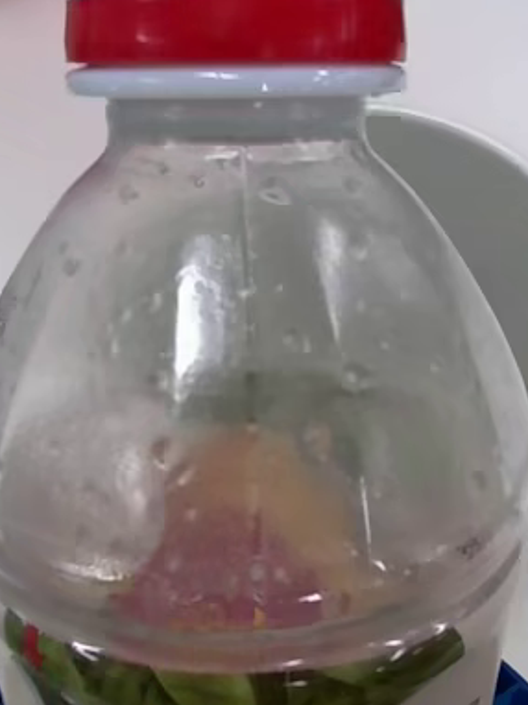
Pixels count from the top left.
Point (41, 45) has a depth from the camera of 67.4 centimetres.
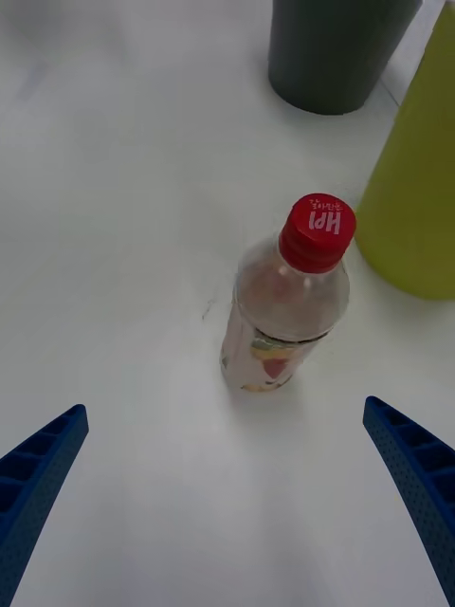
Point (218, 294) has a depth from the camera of 37.3 centimetres.
